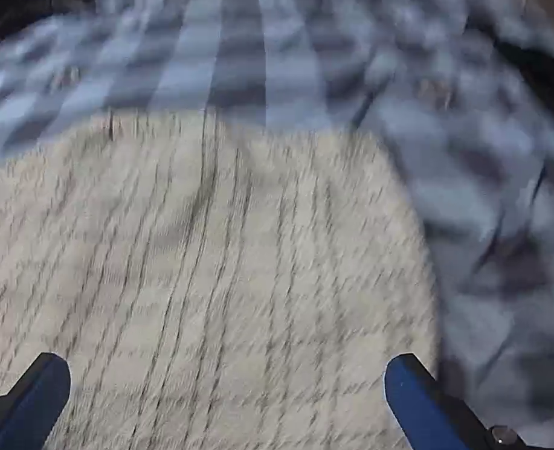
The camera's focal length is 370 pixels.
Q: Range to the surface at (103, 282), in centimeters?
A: I'd estimate 30.3 cm.
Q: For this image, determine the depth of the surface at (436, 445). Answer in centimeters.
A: 7.6 cm or so.
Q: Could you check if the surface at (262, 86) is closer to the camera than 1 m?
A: Yep.
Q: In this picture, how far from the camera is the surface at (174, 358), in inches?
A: 10.5 in or so.
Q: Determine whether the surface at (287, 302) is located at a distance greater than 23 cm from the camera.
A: Yep.
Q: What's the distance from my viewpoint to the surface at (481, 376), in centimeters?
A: I'd estimate 26.5 cm.
